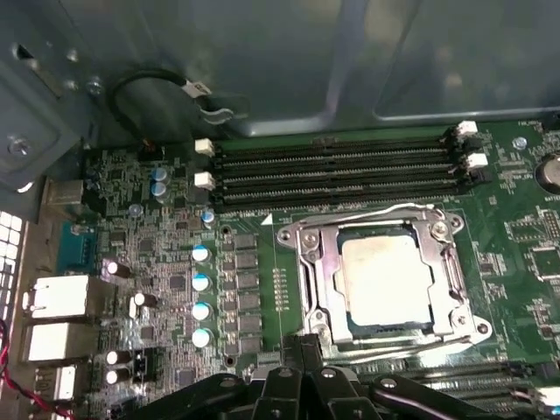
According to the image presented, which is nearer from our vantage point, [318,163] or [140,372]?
[140,372]

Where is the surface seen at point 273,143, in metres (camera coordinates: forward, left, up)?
(0.209, 0.003, 0.043)

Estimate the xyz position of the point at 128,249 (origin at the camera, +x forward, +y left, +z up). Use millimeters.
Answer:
(188, 82, -19)

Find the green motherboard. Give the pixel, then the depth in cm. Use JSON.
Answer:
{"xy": [516, 254], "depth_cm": 18.7}

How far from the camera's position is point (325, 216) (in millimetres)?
192

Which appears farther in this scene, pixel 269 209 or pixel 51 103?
pixel 269 209

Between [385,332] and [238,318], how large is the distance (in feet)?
0.241

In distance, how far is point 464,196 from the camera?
19.8 cm

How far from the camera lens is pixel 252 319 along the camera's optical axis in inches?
6.65

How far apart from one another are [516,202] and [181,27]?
7.78 inches

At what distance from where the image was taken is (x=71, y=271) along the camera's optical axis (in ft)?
0.582

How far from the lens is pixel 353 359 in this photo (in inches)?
6.61

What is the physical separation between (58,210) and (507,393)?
236mm

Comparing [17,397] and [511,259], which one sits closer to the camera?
[17,397]

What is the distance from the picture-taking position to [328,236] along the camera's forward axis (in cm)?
18.4

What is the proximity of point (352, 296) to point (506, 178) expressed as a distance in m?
0.119

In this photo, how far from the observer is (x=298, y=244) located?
183mm

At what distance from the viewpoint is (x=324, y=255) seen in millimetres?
180
